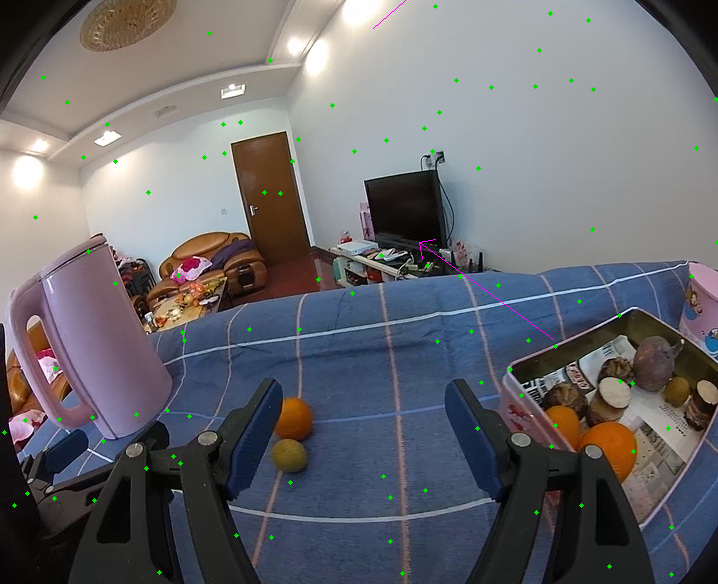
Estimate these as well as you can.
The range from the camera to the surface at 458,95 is 1.05 metres.
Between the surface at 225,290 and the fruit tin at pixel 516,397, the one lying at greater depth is the surface at 225,290.
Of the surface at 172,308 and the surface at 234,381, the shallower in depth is the surface at 234,381.
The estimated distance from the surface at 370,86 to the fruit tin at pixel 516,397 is 2.32 metres.
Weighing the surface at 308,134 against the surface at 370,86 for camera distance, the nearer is the surface at 370,86.
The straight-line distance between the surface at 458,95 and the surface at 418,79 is 0.37 metres.
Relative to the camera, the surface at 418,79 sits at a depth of 1.22 metres.
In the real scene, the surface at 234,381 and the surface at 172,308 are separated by 1.87 metres, point to point.
